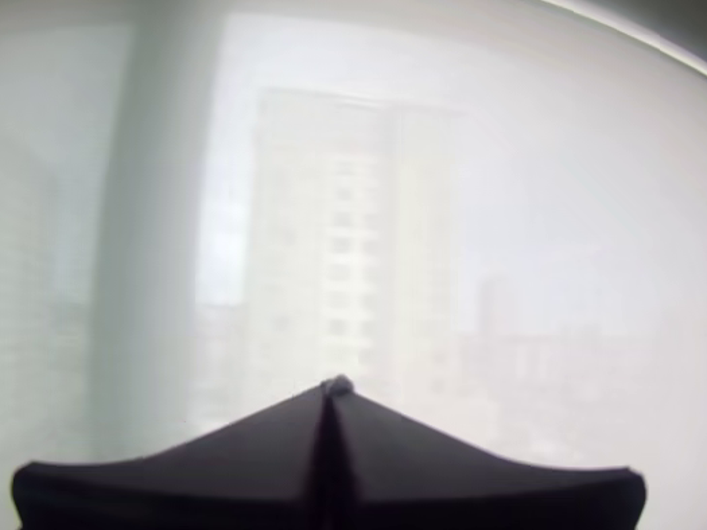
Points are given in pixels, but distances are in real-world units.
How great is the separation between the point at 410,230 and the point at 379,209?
0.159 ft

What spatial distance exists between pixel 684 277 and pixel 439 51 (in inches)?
22.99

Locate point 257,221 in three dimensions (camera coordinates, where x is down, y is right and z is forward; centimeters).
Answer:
(-5.4, -11.7, 56.1)

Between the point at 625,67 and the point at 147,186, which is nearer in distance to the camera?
the point at 147,186

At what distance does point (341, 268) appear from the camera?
573mm

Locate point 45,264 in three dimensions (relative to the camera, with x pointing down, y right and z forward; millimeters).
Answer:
(-3, -396, 504)

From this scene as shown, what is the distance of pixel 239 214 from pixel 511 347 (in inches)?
15.73

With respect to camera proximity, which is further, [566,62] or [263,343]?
[566,62]

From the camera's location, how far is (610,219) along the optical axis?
2.174 feet

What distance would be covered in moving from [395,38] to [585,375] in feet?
1.884

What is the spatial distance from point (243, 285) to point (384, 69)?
0.358 m

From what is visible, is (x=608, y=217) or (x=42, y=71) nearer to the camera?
(x=42, y=71)

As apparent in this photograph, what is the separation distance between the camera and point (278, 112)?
0.582 meters

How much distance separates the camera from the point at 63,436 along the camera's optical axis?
1.574ft

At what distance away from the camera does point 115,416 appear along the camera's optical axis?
499mm

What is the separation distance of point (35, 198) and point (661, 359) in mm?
999

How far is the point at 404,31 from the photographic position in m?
0.631

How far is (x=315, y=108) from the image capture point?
59.1cm

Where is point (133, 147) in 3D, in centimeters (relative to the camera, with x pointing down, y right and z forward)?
(-15.6, -28.3, 54.2)

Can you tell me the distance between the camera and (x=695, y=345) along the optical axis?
2.240 feet

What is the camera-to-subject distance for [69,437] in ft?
1.578
